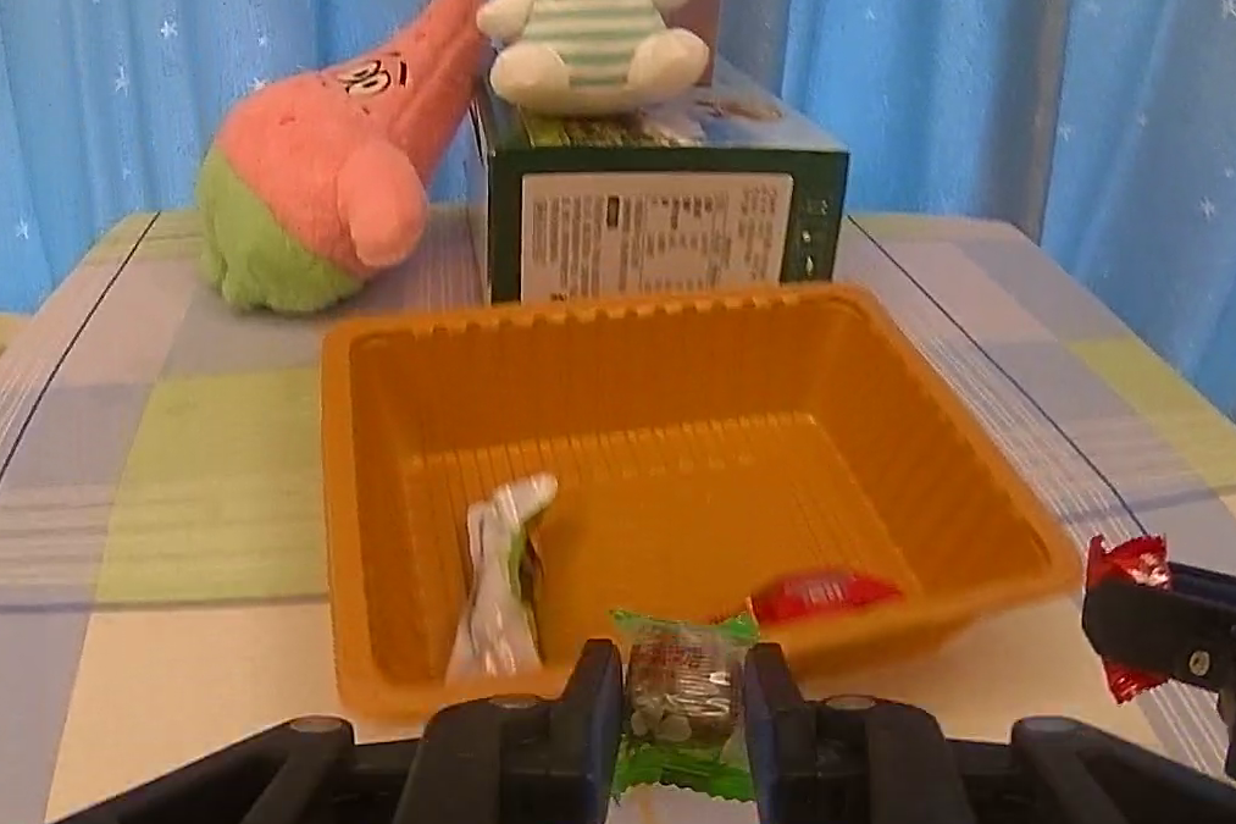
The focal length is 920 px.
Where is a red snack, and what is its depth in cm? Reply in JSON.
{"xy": [822, 593], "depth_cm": 32.5}
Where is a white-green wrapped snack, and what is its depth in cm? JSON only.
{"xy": [499, 597], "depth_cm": 33.2}
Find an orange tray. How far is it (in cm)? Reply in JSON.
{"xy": [371, 524], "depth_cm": 32.6}
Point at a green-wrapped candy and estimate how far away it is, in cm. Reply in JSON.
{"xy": [682, 689], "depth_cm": 13.4}
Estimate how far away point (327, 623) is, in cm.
34.3
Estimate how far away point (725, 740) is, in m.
0.131
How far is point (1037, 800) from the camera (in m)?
0.086
